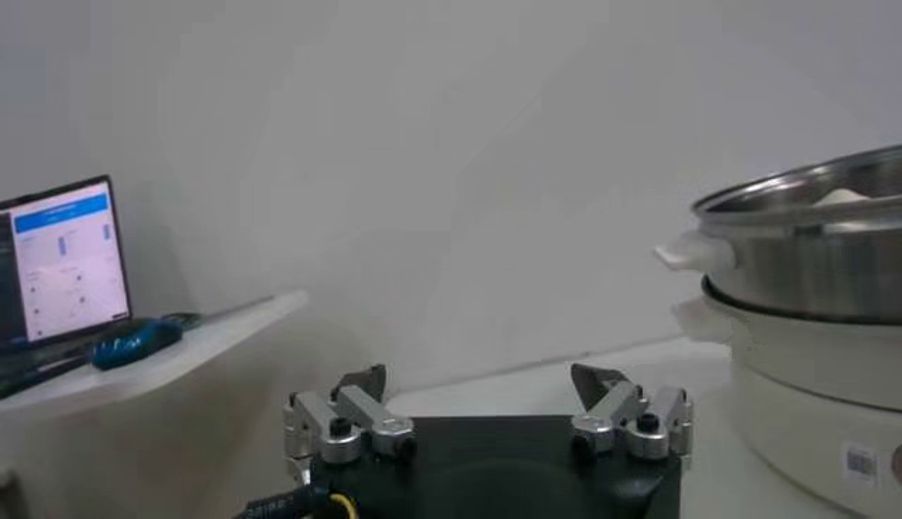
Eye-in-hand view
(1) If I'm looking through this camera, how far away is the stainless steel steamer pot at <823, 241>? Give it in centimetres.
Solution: 27.6 cm
